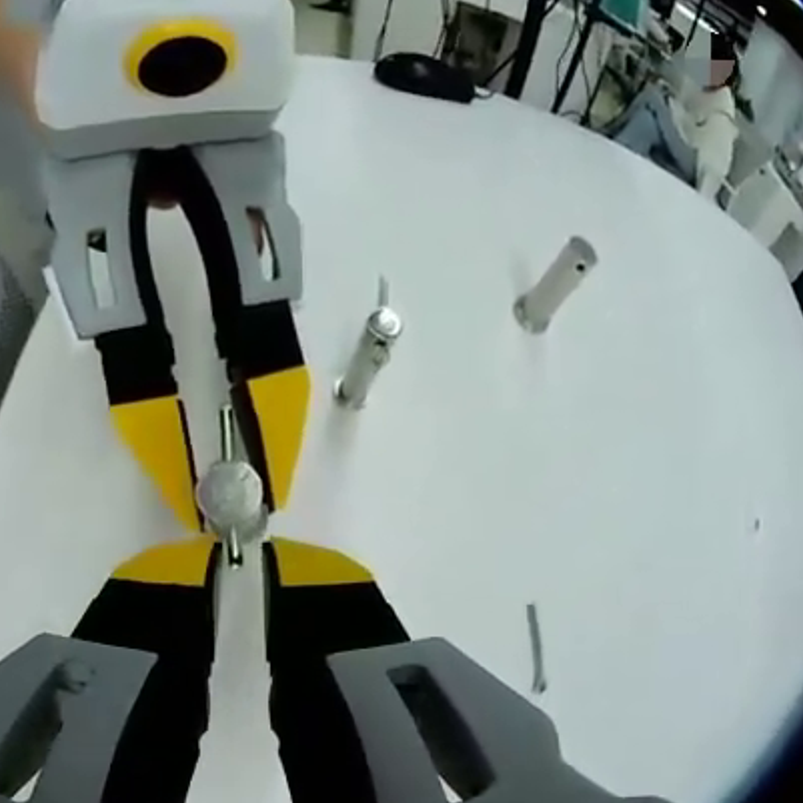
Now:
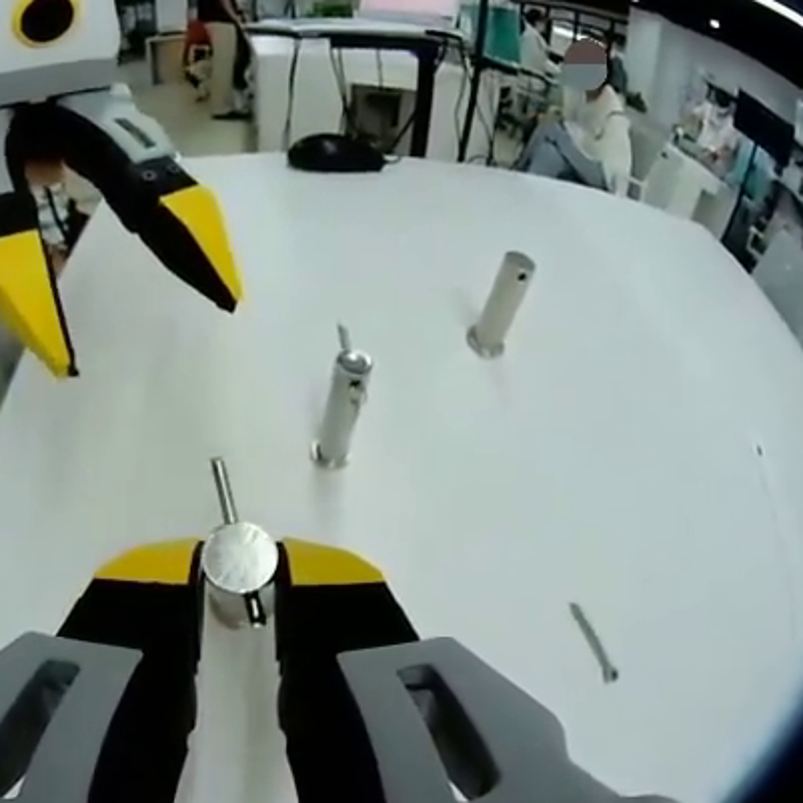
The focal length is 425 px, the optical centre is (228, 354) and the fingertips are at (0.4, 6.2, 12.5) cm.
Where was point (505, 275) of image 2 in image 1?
[565, 260]
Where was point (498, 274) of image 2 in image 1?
[558, 256]
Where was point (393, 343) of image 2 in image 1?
[436, 299]
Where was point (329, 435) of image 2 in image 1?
[352, 377]
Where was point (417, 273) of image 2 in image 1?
[481, 226]
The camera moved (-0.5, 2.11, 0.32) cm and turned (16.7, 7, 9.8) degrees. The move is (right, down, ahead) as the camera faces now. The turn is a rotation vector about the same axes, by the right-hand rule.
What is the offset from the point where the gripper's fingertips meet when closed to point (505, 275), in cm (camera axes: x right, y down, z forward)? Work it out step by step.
In image 1: (565, 260)
Lens distortion: too large to triangulate
Depth by eye ≈ 19.4 cm
Right of the camera ≈ 15.2 cm
Down from the camera ≈ -4.3 cm
Offset = (right, down, depth) - fingertips = (15.2, -4.3, 19.4) - (0.4, 6.2, 12.5) = (14.8, -10.5, 6.9) cm
Would closing now pinch that exact spot? no
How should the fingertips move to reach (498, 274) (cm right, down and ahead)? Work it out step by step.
In image 1: (558, 256)
Lens distortion: too large to triangulate
Depth by eye ≈ 20.1 cm
Right of the camera ≈ 15.2 cm
Down from the camera ≈ -4.5 cm
Offset = (right, down, depth) - fingertips = (15.2, -4.5, 20.1) - (0.4, 6.2, 12.5) = (14.8, -10.7, 7.6) cm
Would closing now pinch that exact spot? no
